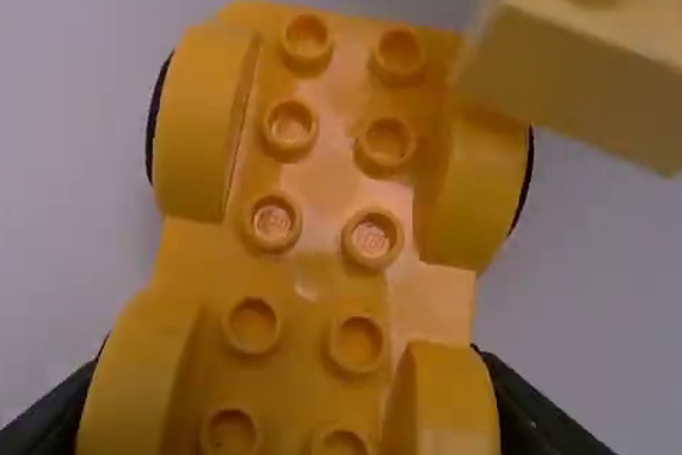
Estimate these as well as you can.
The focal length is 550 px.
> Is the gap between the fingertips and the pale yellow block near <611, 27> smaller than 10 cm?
yes
